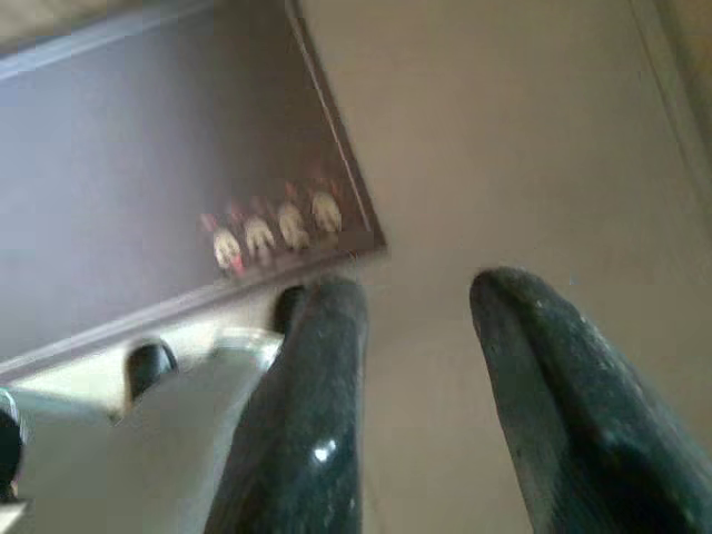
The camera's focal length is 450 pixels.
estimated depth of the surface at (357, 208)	66.0 cm.
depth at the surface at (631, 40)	71.2 cm.
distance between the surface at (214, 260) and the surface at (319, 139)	23.5 cm.
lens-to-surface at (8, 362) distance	65.6 cm.
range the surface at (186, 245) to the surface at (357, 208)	25.6 cm.
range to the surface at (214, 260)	66.0 cm.
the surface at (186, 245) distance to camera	66.0 cm.
